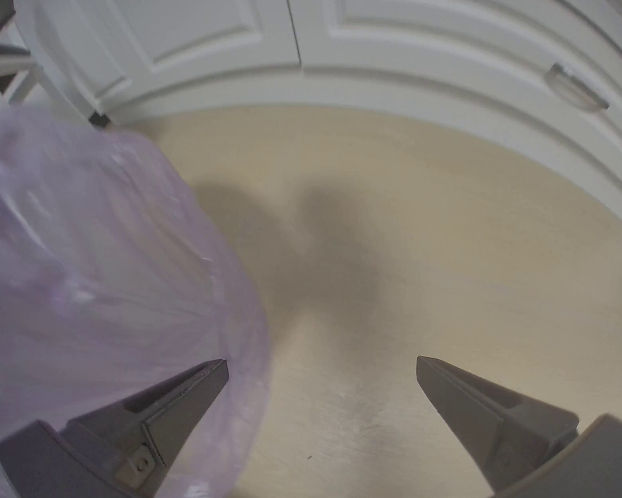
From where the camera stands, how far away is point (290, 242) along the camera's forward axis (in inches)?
9.66

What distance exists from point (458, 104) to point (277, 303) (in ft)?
1.249

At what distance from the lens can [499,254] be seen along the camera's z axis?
0.195 m

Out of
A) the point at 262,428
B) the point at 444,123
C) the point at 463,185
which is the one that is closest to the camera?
the point at 262,428

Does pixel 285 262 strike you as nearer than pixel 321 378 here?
No

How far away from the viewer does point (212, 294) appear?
0.756 ft

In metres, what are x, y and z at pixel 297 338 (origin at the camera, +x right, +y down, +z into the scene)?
(-0.014, 0.093, 0.203)

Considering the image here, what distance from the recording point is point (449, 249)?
209 millimetres

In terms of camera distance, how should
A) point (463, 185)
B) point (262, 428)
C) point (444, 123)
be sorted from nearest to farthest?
point (262, 428), point (463, 185), point (444, 123)

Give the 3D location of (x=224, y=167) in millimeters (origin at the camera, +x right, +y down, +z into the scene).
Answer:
(-142, -134, 314)

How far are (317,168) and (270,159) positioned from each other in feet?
0.259

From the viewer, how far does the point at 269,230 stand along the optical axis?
0.256 m

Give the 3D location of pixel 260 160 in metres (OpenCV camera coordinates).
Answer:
(-0.079, -0.137, 0.305)

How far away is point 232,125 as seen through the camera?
359mm

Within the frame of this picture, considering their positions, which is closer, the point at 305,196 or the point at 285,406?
the point at 285,406

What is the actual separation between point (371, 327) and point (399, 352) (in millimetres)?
39

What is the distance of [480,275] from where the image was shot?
192 mm

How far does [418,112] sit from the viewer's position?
0.278 m

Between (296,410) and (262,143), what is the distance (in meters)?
0.375

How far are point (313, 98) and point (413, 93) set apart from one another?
171 millimetres

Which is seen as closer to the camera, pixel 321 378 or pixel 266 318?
pixel 321 378

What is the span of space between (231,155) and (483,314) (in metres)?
0.421

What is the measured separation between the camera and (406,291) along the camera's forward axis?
202mm
